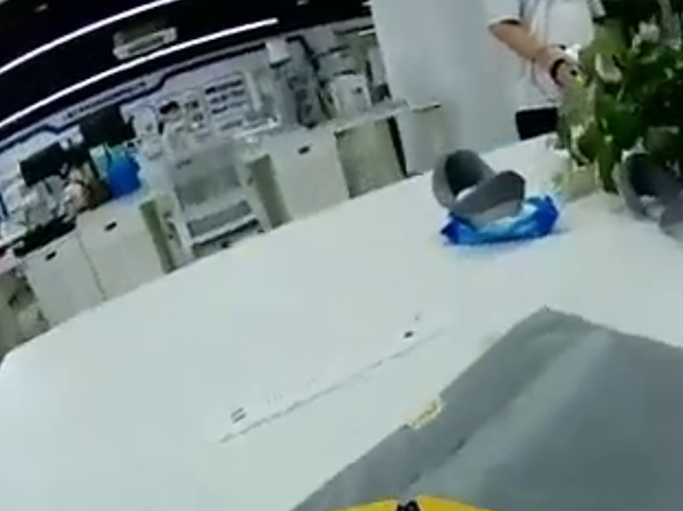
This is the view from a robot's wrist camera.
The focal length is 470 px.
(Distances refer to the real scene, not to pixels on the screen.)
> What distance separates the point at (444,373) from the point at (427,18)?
It comes to 3315 millimeters.
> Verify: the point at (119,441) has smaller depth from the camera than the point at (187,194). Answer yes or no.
yes
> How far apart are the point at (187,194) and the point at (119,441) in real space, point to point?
I'd say 2263 millimeters.
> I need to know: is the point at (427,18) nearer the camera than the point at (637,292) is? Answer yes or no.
no
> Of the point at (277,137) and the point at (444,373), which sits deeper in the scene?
Looks like the point at (277,137).
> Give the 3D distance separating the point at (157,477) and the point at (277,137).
Somewhere around 2865 millimeters.
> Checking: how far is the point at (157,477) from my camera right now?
390 millimeters from the camera.
